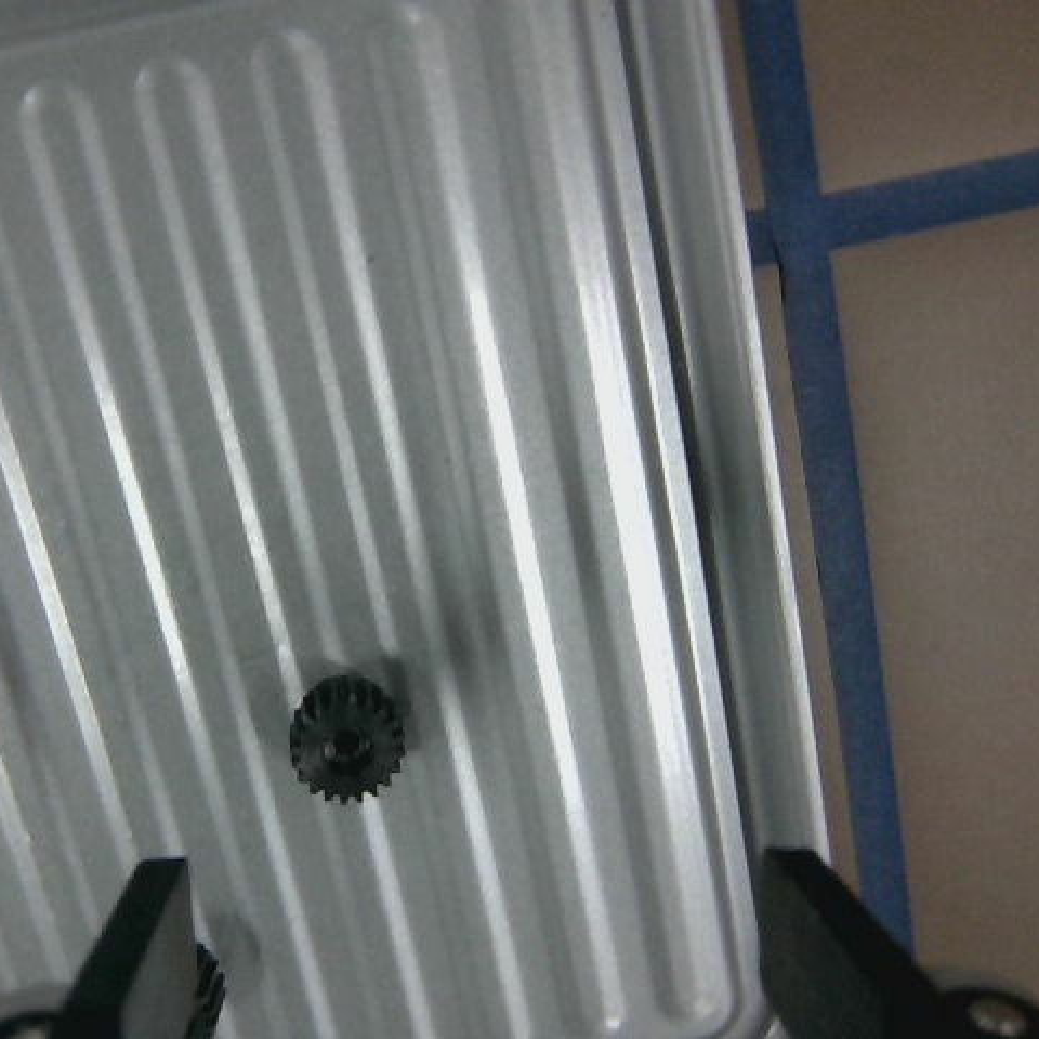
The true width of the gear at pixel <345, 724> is 2.1 centimeters.
